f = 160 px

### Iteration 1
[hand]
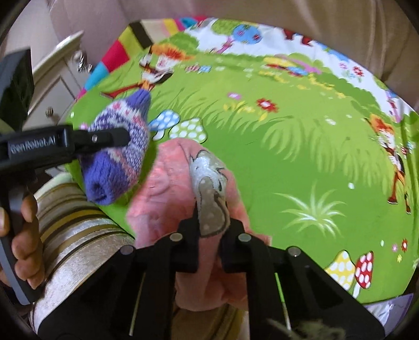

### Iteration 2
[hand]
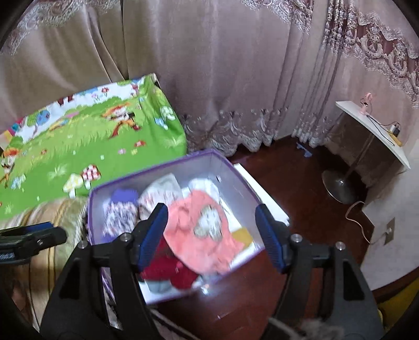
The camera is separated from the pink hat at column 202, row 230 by 26.1 centimeters.
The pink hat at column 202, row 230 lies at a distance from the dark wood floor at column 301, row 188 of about 113.4 centimeters.
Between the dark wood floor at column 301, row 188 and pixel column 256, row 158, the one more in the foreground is the dark wood floor at column 301, row 188.
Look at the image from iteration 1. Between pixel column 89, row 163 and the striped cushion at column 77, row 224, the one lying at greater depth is the striped cushion at column 77, row 224.
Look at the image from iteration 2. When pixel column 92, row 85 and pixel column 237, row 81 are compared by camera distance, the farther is pixel column 237, row 81.
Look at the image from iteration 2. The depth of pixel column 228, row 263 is 24.4 centimeters.
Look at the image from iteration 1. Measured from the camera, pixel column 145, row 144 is 14.5 centimeters away.
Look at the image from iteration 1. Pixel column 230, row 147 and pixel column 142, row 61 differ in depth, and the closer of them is pixel column 230, row 147.
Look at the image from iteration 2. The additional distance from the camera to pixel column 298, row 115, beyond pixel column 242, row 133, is 29.2 centimeters.
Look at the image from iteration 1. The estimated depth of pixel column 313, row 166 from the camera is 18.7 centimeters.
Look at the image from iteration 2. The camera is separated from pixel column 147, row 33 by 48.6 centimeters.
